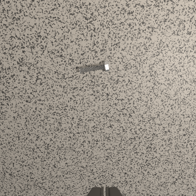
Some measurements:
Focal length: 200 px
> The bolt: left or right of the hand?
left
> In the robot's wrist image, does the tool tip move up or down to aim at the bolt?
up
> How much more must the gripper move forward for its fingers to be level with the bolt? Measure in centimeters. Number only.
19.3
